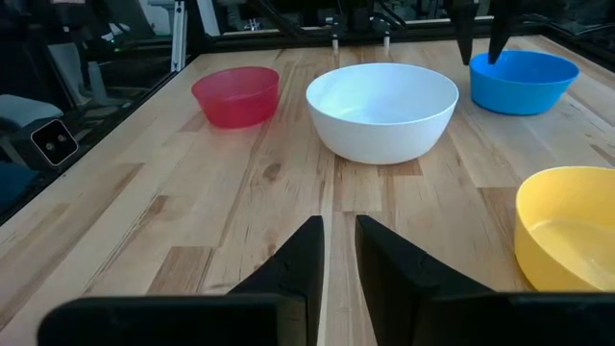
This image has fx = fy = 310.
### which way to nudge the arm for the yellow bowl at column 564, row 231, left or right
right

### Where does the blue bowl at column 517, row 86 sit relative to the end effector, in its frame, along all three axes? Roughly is fine.
23 cm to the right, 3 cm up and 28 cm forward

### Left of the end effector or right of it, where's the white bowl at column 381, row 104?
right

### Please report the up or down distance, in the wrist camera image, between the gripper's pointing line and the yellow bowl at column 564, row 231. Roughly is fine.
7 cm down

### What's the approach distance from the fingertips to the yellow bowl at column 564, row 231? Roughly is fine.
around 11 cm

### Along the approach direction, how far must the gripper still advance to reach the white bowl at column 381, row 104? Roughly is fine.
around 32 cm

